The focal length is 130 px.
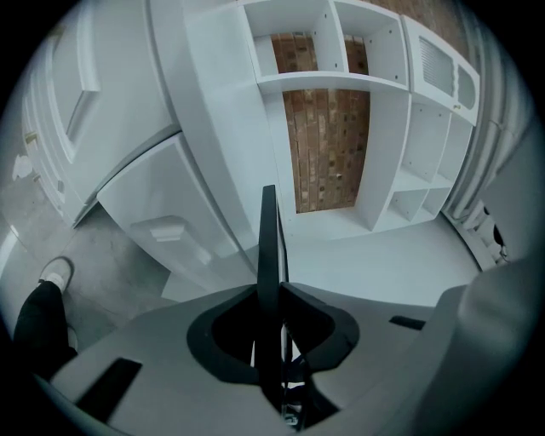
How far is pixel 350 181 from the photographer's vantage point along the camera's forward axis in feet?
2.581

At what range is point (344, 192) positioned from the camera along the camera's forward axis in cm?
85.1

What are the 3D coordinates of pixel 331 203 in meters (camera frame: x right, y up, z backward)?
(0.443, 0.110, -0.917)

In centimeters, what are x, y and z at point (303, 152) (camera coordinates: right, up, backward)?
(17.3, 37.0, -66.9)

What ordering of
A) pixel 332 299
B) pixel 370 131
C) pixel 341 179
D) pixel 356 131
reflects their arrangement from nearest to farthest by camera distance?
pixel 332 299 < pixel 370 131 < pixel 356 131 < pixel 341 179

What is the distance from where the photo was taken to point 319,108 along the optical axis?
505mm

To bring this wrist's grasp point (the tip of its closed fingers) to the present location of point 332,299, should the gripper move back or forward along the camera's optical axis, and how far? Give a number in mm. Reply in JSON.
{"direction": "back", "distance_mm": 46}

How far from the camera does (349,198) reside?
2.909ft

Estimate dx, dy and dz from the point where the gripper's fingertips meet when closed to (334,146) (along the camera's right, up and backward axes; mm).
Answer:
(341, 456, -528)

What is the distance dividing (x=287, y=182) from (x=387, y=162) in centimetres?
50.7

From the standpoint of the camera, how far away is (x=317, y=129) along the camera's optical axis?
0.578m

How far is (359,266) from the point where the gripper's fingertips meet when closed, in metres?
0.664

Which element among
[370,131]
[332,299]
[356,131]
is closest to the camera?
[332,299]

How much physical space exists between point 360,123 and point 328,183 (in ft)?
1.364

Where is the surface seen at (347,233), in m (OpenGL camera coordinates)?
(0.428, -0.093, -0.682)

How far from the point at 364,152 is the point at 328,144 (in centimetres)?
24.7

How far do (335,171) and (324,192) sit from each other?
0.553ft

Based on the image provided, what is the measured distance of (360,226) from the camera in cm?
68.8

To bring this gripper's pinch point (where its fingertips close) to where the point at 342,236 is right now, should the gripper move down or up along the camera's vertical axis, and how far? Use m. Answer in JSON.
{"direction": "down", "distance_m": 0.053}

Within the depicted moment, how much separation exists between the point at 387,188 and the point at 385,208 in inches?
4.27

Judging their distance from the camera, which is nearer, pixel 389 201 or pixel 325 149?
pixel 389 201

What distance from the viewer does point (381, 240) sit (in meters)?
0.609

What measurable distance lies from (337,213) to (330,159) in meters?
0.351

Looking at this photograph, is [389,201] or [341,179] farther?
[341,179]

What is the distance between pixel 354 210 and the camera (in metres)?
0.800

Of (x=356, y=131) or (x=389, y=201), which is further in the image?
(x=356, y=131)

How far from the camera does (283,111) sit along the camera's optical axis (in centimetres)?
46.2
